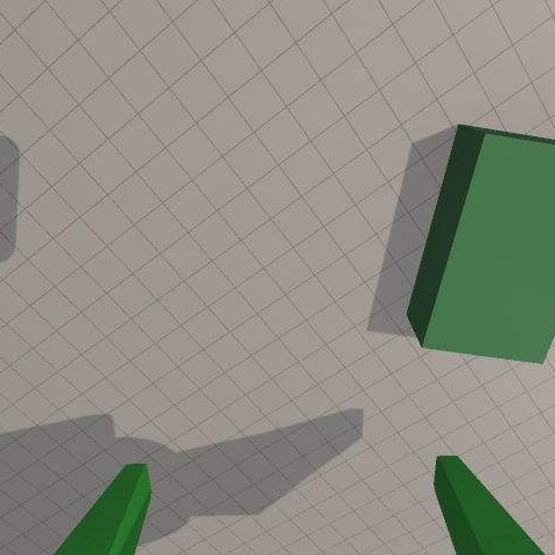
Measured from the fingertips, the block is 0.087 meters away.
Measured from the fingertips, pixel (380, 141) is 0.097 meters away.
Measured from the fingertips, pixel (190, 502) is 0.069 meters away.
